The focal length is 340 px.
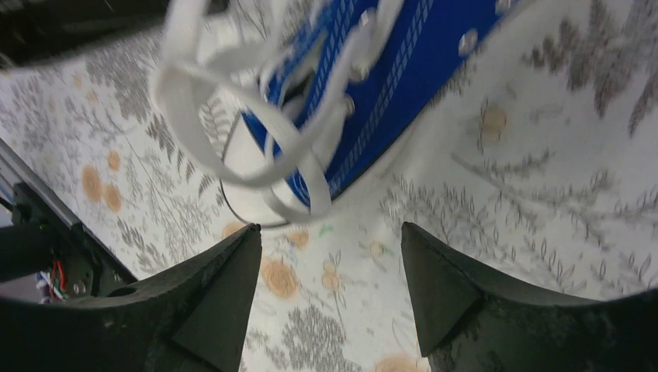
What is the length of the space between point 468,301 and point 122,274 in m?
0.38

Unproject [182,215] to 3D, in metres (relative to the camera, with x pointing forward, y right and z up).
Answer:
(0.284, -0.127, -0.021)

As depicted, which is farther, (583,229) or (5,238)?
(5,238)

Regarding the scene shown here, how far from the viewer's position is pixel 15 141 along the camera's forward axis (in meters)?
0.44

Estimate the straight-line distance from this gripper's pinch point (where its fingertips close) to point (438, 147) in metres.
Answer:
0.07

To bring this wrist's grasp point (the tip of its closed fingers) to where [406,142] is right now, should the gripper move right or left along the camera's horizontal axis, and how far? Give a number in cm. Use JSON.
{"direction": "right", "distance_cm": 4.0}

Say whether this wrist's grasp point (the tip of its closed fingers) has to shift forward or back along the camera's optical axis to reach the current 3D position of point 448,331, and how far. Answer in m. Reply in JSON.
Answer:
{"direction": "back", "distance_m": 0.061}

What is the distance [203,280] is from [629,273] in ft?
0.55

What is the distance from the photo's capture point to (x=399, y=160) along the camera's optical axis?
7.21 inches

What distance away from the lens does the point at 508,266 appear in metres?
0.16

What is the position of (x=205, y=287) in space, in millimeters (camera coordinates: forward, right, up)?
(85, -32, -25)

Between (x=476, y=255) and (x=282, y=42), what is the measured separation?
0.17 metres

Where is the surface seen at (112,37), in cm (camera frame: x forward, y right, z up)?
(12.6, -8.3, 5.8)

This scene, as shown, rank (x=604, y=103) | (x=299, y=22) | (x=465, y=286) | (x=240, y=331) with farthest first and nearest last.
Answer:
(x=299, y=22)
(x=604, y=103)
(x=240, y=331)
(x=465, y=286)

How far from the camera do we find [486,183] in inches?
6.43

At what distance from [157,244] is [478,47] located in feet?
0.99

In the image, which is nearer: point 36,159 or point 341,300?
point 341,300

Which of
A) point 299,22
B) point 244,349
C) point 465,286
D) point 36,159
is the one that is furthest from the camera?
point 36,159

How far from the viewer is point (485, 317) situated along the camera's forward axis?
6.7 cm

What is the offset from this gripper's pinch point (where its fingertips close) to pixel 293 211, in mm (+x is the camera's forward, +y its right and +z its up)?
(20, -19, 8)

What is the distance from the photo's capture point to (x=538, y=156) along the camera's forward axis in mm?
151

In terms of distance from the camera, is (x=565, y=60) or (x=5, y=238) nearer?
(x=565, y=60)

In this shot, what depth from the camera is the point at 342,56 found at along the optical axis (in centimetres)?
11.8

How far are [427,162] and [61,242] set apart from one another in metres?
0.43

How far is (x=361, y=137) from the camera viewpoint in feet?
0.48

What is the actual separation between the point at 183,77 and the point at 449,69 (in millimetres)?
96

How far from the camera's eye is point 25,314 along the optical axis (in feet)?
0.13
